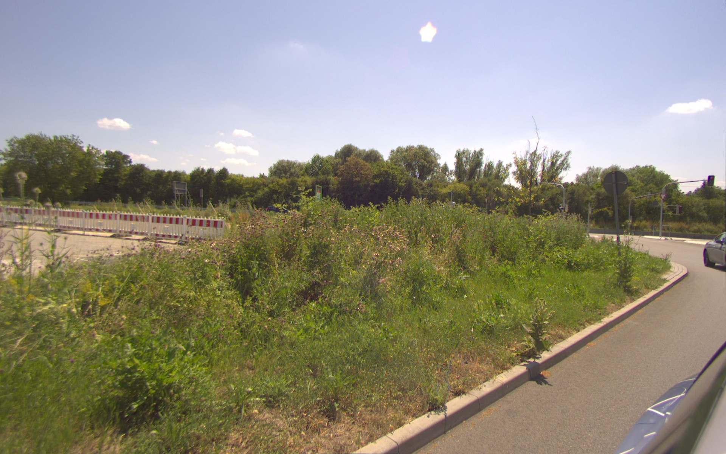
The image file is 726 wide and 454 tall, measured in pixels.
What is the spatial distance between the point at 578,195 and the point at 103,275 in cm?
7258

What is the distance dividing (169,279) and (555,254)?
10262mm

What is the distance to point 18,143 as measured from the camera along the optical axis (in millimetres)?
35139

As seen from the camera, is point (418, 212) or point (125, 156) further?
point (125, 156)

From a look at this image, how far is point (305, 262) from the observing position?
5.22 m

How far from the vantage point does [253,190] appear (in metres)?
68.9

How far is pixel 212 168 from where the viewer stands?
6961 centimetres

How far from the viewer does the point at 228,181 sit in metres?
68.7

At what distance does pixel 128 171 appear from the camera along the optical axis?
6929cm

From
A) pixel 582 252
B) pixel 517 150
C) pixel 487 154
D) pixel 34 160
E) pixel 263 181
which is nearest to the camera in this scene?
pixel 582 252

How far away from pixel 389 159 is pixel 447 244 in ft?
224

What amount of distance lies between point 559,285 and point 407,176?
58.6 meters

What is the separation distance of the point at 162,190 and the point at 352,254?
236 ft

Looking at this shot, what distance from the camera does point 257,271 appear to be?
168 inches

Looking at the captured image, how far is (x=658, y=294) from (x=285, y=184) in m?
62.6

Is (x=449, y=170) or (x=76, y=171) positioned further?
(x=449, y=170)

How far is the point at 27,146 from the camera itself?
35.8 m

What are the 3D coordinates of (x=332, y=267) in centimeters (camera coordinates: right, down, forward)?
(-39, 64, 556)

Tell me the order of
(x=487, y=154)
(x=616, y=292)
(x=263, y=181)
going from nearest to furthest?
(x=616, y=292), (x=263, y=181), (x=487, y=154)

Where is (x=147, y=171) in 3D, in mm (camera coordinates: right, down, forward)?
(-40054, -9283, 71238)

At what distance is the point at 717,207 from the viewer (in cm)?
6590

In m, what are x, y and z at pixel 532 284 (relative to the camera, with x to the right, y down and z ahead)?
(3.26, 1.11, 7.03)
